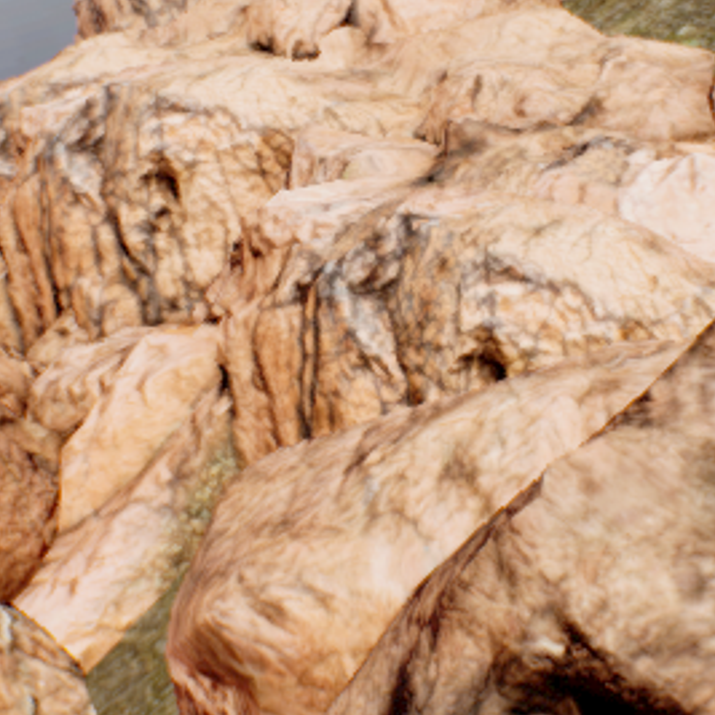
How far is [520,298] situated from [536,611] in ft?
62.9

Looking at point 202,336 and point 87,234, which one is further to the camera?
point 87,234

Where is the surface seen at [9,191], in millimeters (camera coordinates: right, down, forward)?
(-22131, -10987, 55275)

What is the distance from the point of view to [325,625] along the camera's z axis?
6.79m

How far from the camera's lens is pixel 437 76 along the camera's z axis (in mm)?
43767

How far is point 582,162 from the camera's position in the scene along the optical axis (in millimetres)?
27359

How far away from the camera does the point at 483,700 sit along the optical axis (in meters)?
4.58

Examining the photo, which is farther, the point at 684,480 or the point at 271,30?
the point at 271,30

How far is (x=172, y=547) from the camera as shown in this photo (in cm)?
2953

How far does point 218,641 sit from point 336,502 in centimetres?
140

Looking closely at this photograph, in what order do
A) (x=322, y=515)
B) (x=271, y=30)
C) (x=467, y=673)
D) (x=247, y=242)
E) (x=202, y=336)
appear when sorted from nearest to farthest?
(x=467, y=673) → (x=322, y=515) → (x=247, y=242) → (x=202, y=336) → (x=271, y=30)

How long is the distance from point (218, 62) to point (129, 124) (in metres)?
5.93

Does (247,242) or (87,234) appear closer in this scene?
(247,242)

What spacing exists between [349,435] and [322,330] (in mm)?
16367

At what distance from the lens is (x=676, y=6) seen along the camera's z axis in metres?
44.9

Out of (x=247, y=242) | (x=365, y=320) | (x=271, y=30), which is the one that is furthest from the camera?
(x=271, y=30)

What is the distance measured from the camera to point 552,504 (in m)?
4.05

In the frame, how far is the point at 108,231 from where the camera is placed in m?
44.8

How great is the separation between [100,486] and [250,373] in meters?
7.76

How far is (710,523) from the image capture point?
4047mm

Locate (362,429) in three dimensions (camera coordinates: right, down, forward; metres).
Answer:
(0.08, 0.67, 9.19)

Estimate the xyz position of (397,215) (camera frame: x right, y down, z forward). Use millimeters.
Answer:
(1234, -4398, 25429)

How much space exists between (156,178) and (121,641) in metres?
23.5
